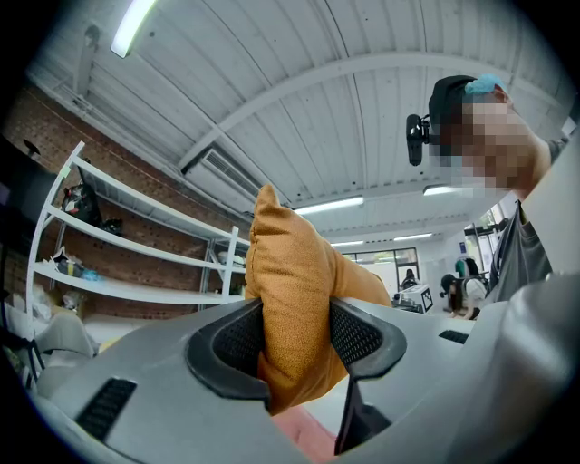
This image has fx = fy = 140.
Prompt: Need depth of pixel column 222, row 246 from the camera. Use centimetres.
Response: 212

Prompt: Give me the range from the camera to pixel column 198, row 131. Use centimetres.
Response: 123

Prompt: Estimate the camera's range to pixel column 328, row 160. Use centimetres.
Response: 163

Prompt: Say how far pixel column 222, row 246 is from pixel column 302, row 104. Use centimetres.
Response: 219

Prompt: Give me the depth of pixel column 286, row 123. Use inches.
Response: 48

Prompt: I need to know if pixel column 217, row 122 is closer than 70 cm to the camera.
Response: No

